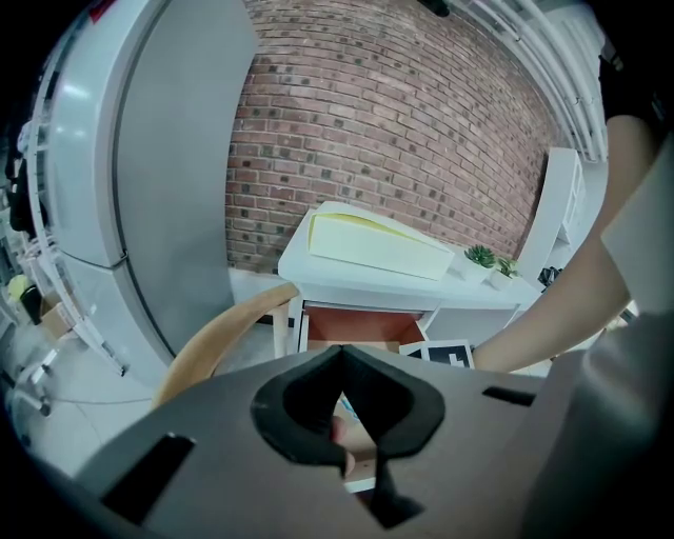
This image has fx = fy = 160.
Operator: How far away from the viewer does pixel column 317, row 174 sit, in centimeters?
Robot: 65.9 centimeters.
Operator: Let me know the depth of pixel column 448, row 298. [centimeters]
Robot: 25.0 centimeters.
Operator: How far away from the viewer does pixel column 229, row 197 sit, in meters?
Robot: 0.651 meters.
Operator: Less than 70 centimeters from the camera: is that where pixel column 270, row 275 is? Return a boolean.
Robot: False
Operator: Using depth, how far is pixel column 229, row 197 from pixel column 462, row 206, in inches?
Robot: 51.1 inches.
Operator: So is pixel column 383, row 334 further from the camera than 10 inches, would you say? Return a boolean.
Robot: True
